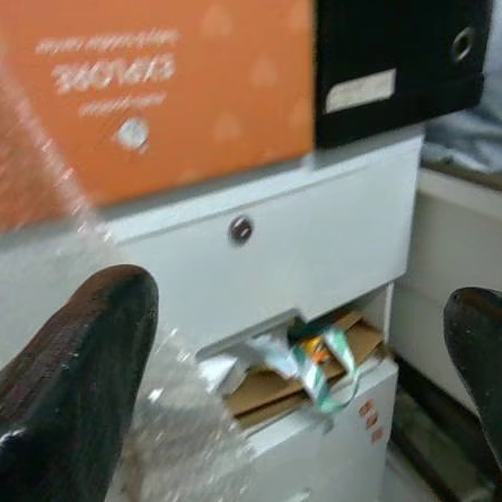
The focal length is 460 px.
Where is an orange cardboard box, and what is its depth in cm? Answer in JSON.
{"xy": [157, 95], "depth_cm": 28.6}
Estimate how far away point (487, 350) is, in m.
0.086
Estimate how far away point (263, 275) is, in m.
0.415
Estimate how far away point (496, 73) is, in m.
0.477
